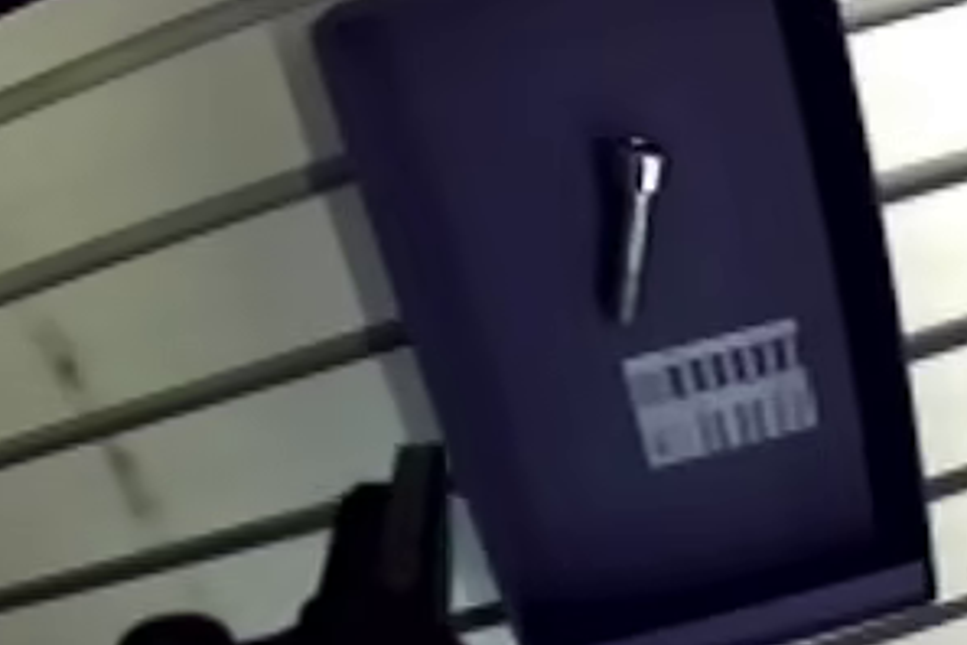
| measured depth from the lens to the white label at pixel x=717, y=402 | 35.4 centimeters. |
